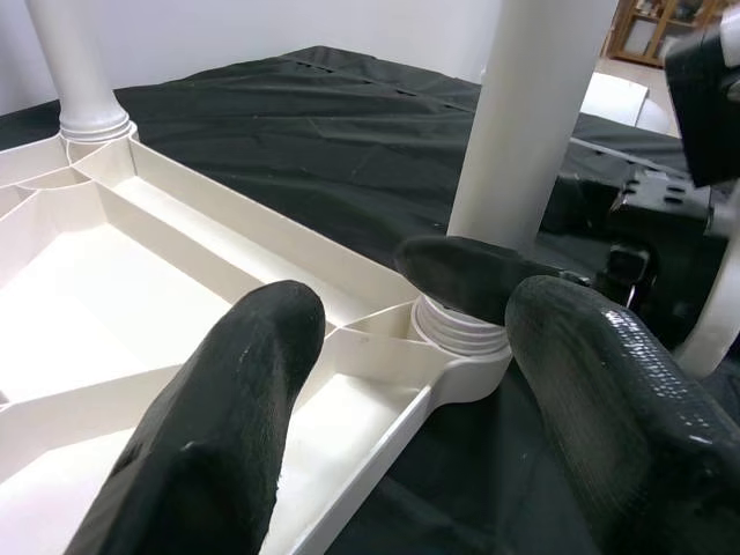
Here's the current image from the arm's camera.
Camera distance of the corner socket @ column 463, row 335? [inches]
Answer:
8.3 inches
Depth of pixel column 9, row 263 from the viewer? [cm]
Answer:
27.9 centimetres
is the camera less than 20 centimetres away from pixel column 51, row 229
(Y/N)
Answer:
N
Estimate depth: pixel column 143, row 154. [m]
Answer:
0.387 metres
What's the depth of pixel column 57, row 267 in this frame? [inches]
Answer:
11.4 inches
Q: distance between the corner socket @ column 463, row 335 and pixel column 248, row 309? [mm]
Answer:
144 millimetres
